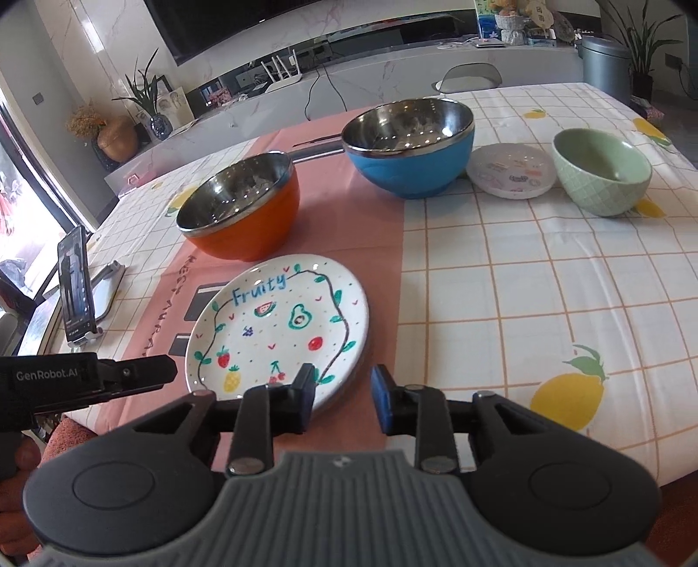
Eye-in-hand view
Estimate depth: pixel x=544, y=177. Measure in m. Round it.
0.26 metres

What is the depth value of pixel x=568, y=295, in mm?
184 millimetres

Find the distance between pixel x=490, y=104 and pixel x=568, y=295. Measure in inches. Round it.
14 inches

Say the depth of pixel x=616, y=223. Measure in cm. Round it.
20 centimetres

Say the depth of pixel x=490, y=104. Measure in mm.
397 millimetres

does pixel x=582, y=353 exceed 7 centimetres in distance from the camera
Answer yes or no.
yes

